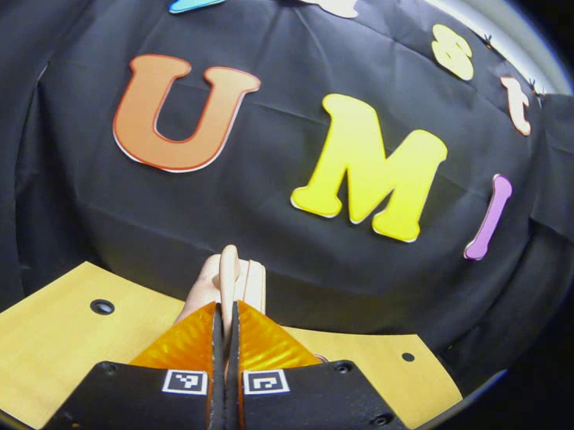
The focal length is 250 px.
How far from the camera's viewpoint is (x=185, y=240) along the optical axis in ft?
1.655

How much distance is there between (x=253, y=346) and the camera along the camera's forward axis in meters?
0.093

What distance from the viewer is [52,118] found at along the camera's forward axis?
0.354m

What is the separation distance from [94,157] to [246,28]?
1.664 feet

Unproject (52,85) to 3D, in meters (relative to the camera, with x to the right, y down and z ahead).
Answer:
(-0.557, -0.367, 0.323)

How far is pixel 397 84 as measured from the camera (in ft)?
1.647

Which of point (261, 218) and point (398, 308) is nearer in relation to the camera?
point (261, 218)

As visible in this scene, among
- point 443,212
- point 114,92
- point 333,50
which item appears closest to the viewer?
point 114,92

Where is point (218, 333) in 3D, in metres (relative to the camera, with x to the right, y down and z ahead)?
(-0.029, 0.064, 0.103)

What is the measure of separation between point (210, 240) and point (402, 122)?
0.544 m

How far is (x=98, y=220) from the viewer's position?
458mm

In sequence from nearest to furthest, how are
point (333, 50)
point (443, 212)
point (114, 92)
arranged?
point (114, 92) < point (333, 50) < point (443, 212)

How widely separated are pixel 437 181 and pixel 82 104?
2.971ft

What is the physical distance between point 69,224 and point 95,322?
307 millimetres

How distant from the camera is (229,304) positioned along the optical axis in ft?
0.423

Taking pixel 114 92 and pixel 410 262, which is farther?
pixel 410 262

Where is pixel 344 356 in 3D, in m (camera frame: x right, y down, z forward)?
(0.169, 0.407, 0.535)

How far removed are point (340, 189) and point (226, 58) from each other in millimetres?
418

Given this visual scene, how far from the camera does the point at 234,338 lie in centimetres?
9.8

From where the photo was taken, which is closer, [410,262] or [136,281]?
[136,281]

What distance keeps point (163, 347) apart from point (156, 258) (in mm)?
491

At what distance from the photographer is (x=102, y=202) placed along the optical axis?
1.480 ft

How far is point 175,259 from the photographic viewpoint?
1.678ft
